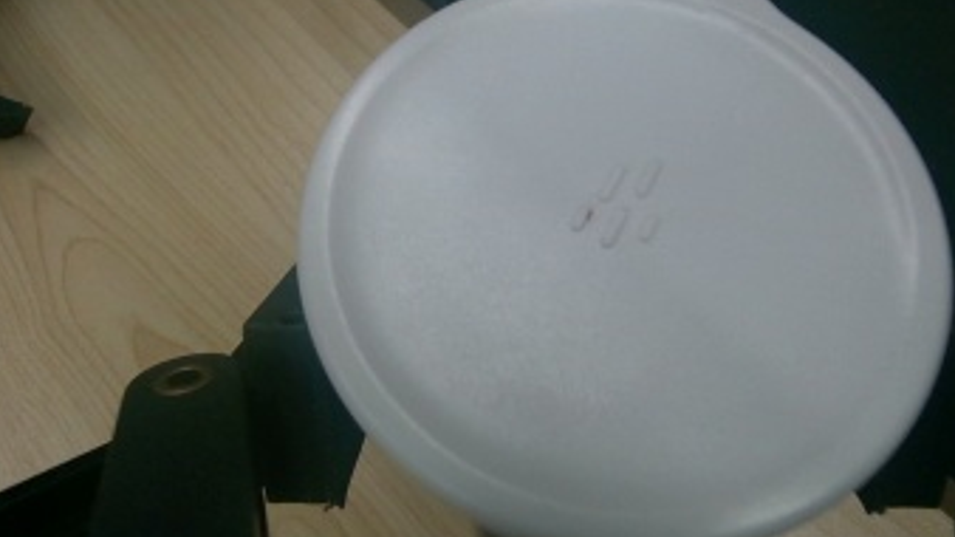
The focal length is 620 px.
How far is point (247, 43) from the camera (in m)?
0.264
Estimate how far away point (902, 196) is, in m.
0.071
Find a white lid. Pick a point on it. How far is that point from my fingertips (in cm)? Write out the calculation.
Where the fingertips would meet: at (570, 248), depth ≈ 11.2 cm
White lid: at (625, 269), depth ≈ 6.8 cm
Ahead = object depth − fingertip depth = 6.8 − 11.2 = -4.4 cm
Right of the fingertips ≈ 0.3 cm
Down from the fingertips ≈ 0.0 cm
Straight-line distance = √(ahead² + right² + down²) = √((-4.4)² + 0.3² + 0.0²) = 4.4 cm
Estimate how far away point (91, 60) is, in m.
0.260
